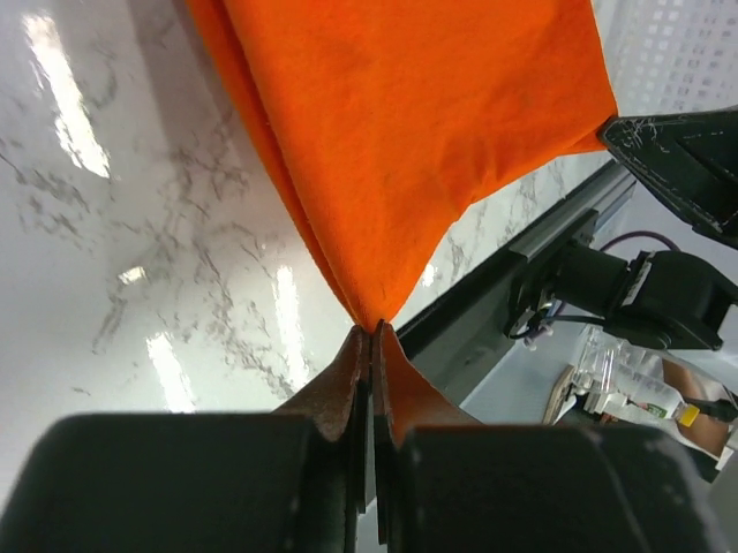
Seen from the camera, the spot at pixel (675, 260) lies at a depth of 0.401 m.
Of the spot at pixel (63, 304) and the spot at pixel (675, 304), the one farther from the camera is the spot at pixel (675, 304).
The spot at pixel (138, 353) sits 0.149 m from the camera.
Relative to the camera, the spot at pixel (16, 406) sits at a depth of 0.125 m.
